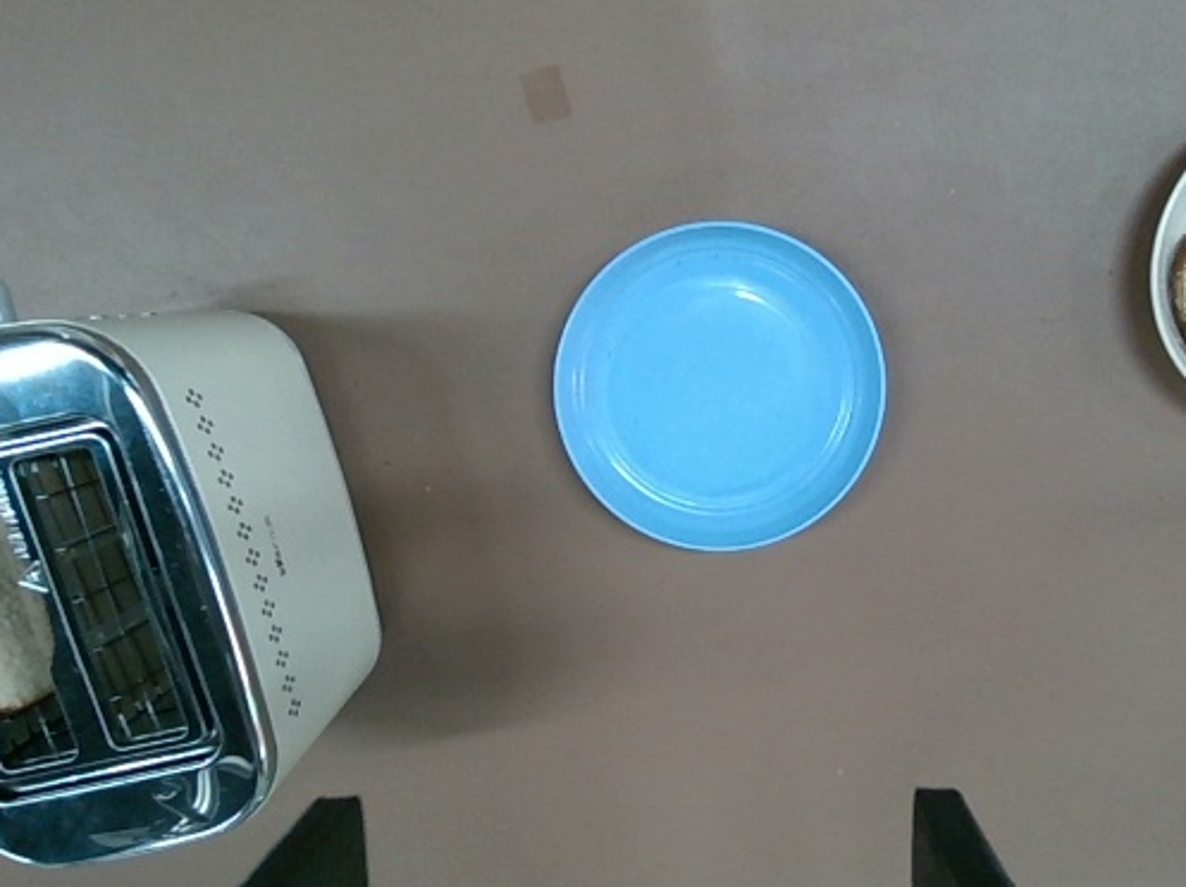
**Question:** In which direction, left or right, would the toaster at (244, 551) travel across the frame if it were taken away from the middle?
**Answer:** left

**Question:** If you ran np.flipud on the photo, which side would the toaster at (244, 551) appear on, right or left?
**Answer:** left

